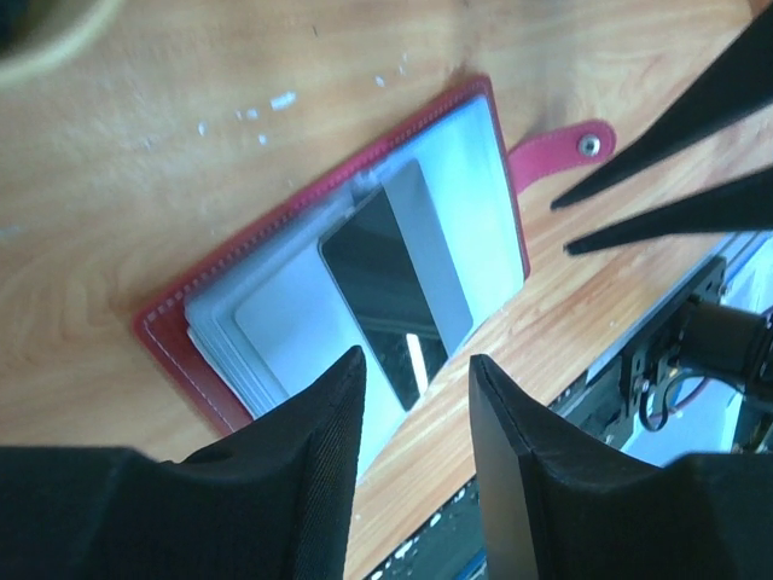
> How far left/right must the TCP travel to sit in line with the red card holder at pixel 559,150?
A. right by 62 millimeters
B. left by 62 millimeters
A. right by 62 millimeters
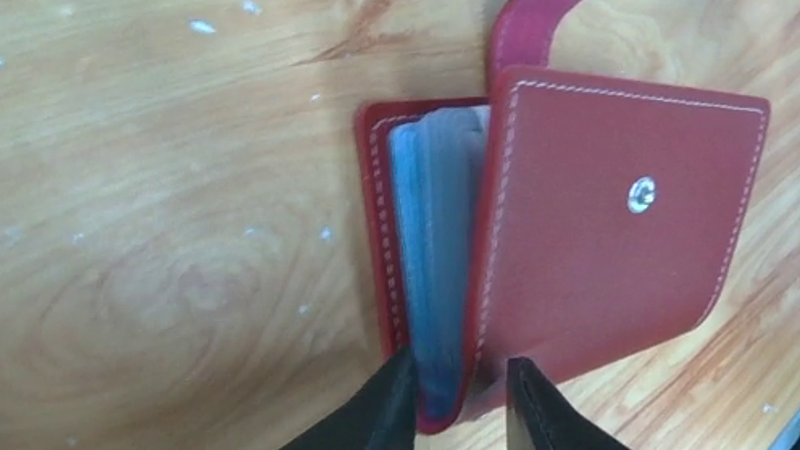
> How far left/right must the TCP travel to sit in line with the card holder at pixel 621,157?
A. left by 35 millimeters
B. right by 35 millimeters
B. right by 35 millimeters
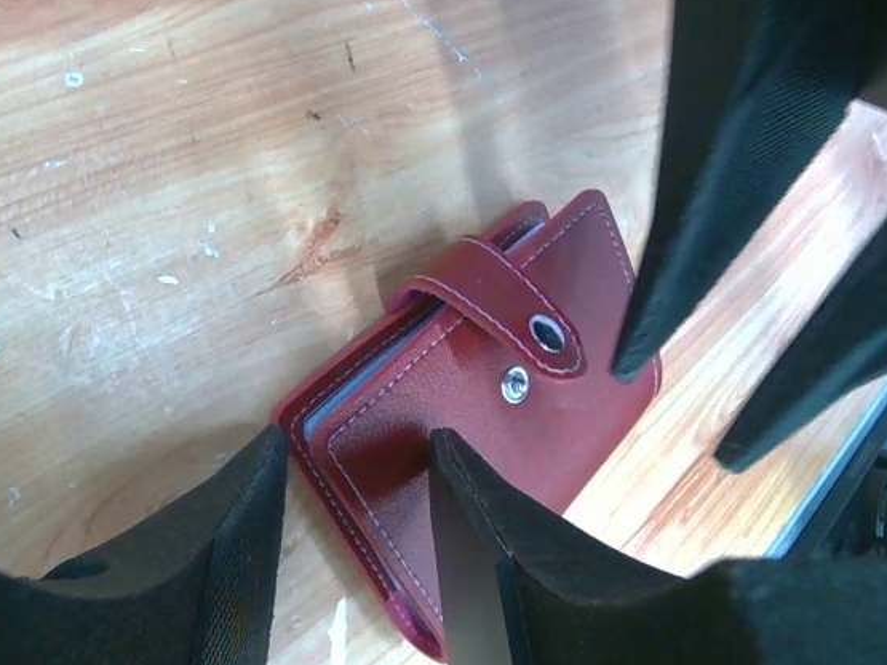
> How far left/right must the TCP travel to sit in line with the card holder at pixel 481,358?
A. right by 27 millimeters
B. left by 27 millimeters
A. right by 27 millimeters
